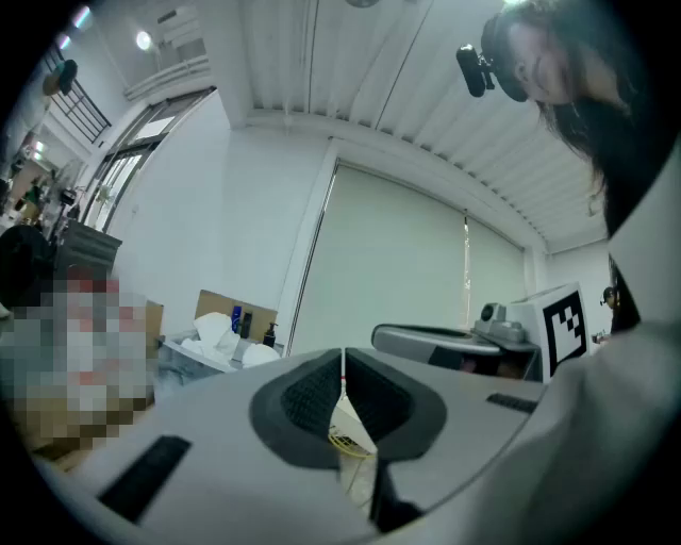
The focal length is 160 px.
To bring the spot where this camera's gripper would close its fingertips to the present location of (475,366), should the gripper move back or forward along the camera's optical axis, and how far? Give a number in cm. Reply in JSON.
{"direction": "back", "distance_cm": 2.4}

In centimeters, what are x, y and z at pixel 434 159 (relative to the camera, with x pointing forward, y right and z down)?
(142.1, 104.0, -123.5)

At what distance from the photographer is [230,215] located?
1.070 metres

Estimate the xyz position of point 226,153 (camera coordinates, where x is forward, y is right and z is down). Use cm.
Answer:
(116.0, -112.7, -114.1)

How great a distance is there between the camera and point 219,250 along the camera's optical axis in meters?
1.010

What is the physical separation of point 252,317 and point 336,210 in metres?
1.102

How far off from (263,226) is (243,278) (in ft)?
1.338

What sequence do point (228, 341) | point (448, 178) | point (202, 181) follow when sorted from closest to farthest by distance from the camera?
point (228, 341) → point (202, 181) → point (448, 178)

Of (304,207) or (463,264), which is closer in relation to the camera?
(304,207)

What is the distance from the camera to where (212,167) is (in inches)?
43.76

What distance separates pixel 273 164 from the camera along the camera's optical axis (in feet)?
3.984

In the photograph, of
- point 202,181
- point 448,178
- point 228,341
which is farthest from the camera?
point 448,178

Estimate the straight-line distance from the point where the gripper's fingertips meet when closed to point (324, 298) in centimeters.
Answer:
113.8

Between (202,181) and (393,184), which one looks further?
(393,184)

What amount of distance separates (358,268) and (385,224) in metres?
0.528

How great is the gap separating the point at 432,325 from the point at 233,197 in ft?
6.874

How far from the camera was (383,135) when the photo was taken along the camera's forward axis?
1345 millimetres

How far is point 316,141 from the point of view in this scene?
1.341 meters

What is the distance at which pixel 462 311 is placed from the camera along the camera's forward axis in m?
1.459

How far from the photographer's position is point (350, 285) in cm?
128.5

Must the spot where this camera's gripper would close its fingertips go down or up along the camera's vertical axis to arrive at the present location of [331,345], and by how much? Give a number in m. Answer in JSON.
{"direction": "down", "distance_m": 0.532}

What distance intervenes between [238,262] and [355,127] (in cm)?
168.1

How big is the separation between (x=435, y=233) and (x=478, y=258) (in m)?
0.728

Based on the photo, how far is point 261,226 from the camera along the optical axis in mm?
1097

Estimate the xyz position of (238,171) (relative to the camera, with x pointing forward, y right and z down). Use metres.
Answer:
(1.147, -0.906, -0.871)

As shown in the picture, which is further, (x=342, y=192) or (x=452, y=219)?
(x=452, y=219)

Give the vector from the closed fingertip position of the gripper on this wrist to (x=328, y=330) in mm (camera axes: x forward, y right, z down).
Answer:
(1077, -107, 415)
